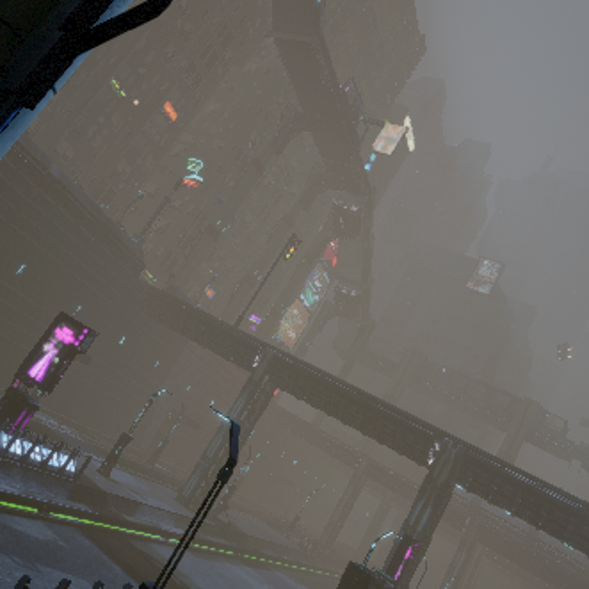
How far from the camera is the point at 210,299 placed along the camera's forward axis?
7327 centimetres

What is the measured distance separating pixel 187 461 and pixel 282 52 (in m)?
43.4

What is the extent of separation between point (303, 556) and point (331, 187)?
41585 millimetres

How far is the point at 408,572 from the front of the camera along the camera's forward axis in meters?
33.4

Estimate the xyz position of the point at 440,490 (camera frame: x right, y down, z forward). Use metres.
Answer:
(8.26, 11.18, 33.83)

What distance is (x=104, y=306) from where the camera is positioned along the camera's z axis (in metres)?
43.2

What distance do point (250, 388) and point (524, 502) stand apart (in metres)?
18.1

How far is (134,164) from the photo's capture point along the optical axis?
53.2 m

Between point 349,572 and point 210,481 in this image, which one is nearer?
point 349,572

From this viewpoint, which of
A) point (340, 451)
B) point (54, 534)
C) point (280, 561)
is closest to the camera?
point (54, 534)

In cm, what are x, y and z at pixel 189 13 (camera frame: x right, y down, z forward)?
(-1003, -2661, 5221)

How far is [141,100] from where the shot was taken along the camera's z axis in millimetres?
53145

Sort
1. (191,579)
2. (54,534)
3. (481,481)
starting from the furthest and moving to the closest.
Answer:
(481,481)
(191,579)
(54,534)

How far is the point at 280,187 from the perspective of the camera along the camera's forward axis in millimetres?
77639

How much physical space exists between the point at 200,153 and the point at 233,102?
35.5 ft

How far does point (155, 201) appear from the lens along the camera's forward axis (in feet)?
208

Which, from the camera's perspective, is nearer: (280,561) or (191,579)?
(191,579)

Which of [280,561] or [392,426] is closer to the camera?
[392,426]

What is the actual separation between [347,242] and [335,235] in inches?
87.2

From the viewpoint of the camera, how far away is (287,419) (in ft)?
249

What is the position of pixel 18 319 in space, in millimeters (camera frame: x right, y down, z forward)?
(-18586, 1612, 37161)

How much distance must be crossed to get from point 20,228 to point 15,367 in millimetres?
10130

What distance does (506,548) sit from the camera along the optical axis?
6207 centimetres
